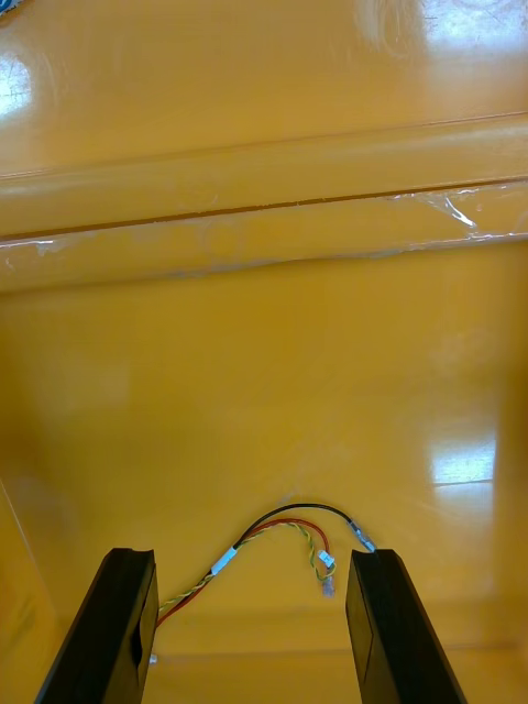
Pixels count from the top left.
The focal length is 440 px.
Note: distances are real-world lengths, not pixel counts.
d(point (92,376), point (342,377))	12.3 cm
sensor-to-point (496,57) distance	16.0 cm
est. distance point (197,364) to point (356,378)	7.7 cm
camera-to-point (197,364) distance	21.0 cm
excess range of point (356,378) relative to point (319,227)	8.8 cm
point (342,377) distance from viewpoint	21.1 cm
